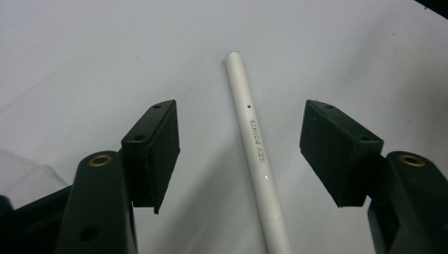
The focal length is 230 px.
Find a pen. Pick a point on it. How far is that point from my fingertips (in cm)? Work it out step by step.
Where the fingertips would meet: pixel (244, 131), depth ≈ 11.2 cm
Pen: pixel (256, 148), depth ≈ 14.9 cm
Ahead = object depth − fingertip depth = 14.9 − 11.2 = 3.7 cm
Right of the fingertips ≈ 1.1 cm
Down from the fingertips ≈ 1.2 cm
Total distance = √(ahead² + right² + down²) = √(3.7² + 1.1² + 1.2²) = 4.0 cm
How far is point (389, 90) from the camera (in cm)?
19.2
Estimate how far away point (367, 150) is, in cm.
7.2
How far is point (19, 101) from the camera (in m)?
0.15
